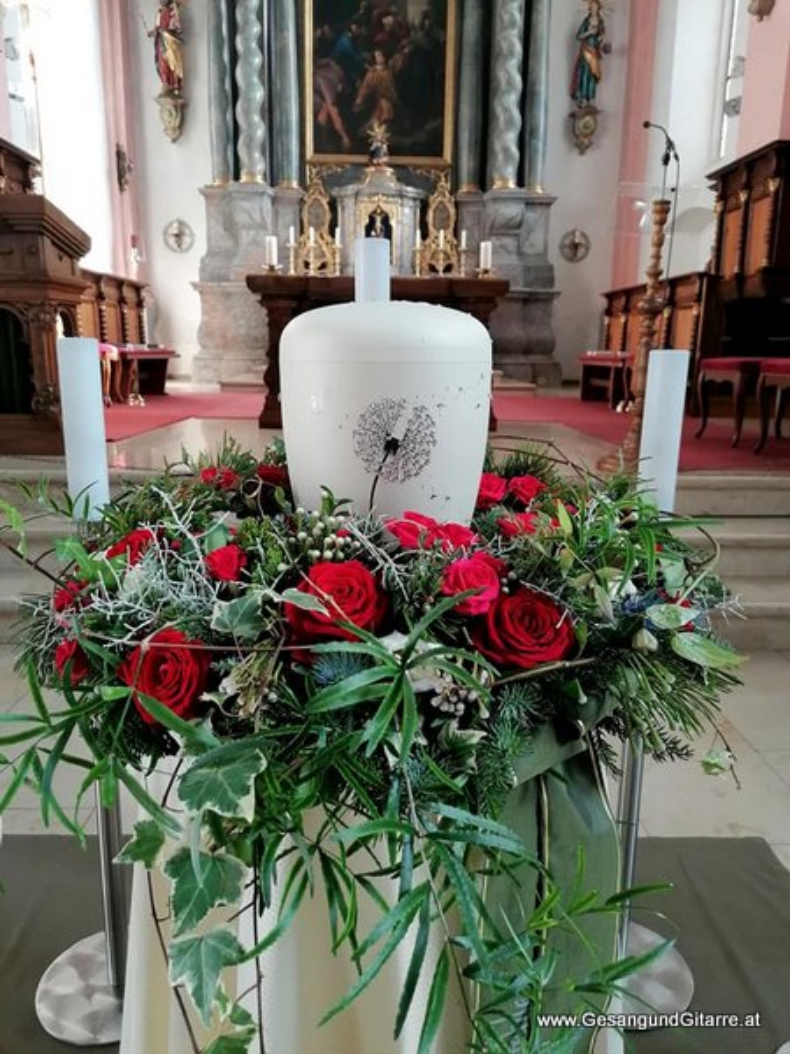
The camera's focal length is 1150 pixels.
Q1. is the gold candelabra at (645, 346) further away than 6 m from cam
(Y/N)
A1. N

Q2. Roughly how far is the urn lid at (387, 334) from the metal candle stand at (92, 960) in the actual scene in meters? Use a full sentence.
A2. The urn lid at (387, 334) and the metal candle stand at (92, 960) are 1.2 m apart.

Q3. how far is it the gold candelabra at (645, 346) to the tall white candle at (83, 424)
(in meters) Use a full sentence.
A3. The gold candelabra at (645, 346) and the tall white candle at (83, 424) are 2.9 m apart.

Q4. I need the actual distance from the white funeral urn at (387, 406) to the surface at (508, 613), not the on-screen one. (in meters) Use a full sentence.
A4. The distance from the white funeral urn at (387, 406) to the surface at (508, 613) is 0.3 m.

